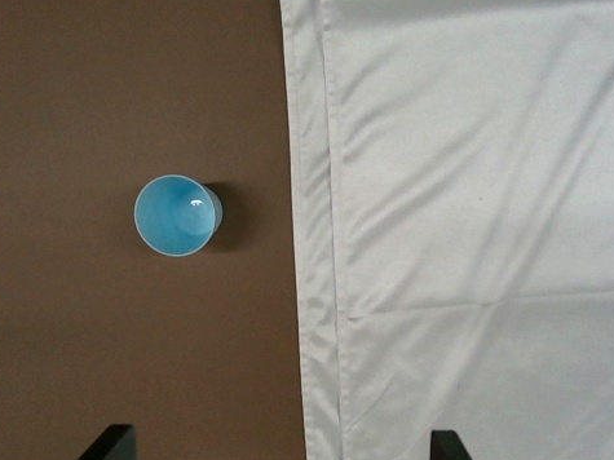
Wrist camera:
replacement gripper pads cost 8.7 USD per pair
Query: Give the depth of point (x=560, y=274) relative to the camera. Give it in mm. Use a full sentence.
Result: The distance between the camera and point (x=560, y=274) comes out to 539 millimeters.
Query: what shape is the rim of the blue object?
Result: The rim is round.
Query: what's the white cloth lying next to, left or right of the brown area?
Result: right of the brown area
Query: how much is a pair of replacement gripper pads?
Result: 8.7 USD
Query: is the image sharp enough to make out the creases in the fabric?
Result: Yes, the fabric creases are clearly visible.
